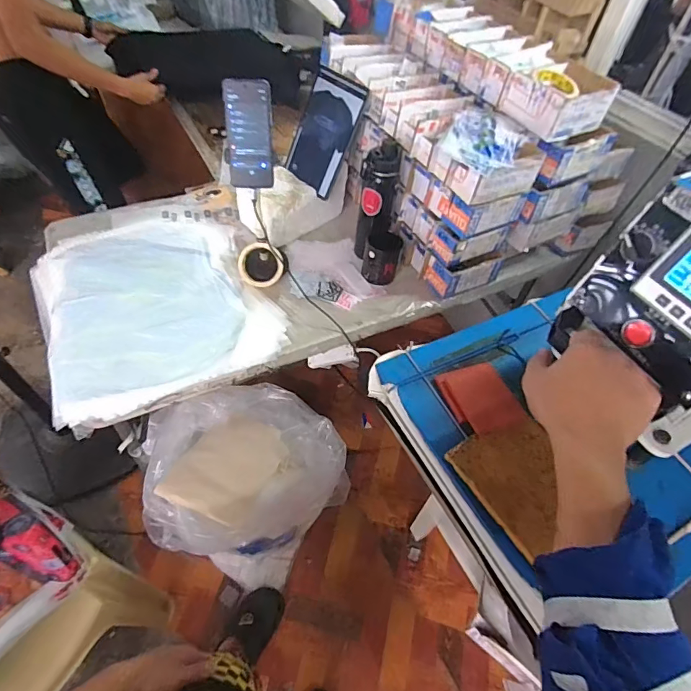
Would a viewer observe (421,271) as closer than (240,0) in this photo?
Yes

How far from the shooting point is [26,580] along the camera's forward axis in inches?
31.43

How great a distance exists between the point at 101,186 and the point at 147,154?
0.65 m

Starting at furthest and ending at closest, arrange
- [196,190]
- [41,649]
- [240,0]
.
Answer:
1. [240,0]
2. [196,190]
3. [41,649]

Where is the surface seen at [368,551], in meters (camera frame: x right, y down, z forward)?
(0.074, 0.653, 1.385)

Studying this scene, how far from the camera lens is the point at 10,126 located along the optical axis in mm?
1393

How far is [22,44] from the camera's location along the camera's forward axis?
1239mm

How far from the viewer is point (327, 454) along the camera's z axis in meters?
1.10

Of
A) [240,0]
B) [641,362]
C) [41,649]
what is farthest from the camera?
[240,0]

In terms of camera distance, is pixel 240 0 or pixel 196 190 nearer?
pixel 196 190

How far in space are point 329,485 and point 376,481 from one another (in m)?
0.50

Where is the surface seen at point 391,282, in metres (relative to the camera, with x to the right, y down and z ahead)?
(0.108, -0.149, 1.032)

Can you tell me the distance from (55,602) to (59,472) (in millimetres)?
716

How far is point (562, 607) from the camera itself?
0.31 metres

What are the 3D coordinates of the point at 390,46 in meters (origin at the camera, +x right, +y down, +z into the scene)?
(0.113, -0.751, 1.098)

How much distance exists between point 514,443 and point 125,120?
2.29 metres

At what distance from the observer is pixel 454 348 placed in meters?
0.68

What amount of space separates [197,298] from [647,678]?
2.926 ft

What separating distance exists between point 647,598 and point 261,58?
2.08 m

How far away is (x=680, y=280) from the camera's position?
0.39 m

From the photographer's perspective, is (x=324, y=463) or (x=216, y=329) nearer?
(x=216, y=329)

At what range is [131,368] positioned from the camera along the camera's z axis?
2.662 ft

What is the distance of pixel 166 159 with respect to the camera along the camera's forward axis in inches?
87.61
